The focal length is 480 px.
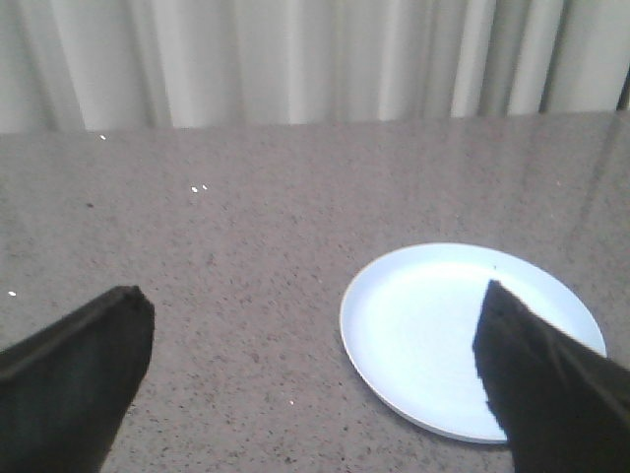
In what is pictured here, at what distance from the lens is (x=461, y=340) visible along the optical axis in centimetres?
36.7

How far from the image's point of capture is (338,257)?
45.0 cm

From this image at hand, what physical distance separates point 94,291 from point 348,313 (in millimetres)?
224

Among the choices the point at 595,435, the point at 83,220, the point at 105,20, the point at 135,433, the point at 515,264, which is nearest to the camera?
the point at 595,435

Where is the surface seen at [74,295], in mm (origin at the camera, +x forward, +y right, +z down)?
(419, -208, 69)

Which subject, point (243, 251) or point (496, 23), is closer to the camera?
point (243, 251)

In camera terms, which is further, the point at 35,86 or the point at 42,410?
the point at 35,86

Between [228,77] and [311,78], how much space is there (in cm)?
11.9

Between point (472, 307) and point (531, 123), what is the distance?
1.261ft

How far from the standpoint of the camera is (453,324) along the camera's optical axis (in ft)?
1.244

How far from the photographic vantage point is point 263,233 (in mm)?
484

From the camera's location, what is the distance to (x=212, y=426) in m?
0.316

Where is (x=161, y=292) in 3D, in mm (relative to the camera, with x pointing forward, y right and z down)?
(418, -133, 67)

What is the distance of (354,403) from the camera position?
1.071 ft

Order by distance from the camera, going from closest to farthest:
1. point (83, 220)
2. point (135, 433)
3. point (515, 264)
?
1. point (135, 433)
2. point (515, 264)
3. point (83, 220)

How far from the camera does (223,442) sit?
306 millimetres

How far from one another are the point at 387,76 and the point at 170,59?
11.76 inches

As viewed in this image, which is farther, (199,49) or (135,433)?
(199,49)

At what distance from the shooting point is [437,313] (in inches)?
15.34

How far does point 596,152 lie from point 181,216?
1.639 ft

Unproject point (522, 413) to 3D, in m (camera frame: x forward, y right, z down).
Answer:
(0.086, 0.036, 0.035)

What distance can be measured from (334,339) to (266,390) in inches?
2.58

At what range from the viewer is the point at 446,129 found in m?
0.667
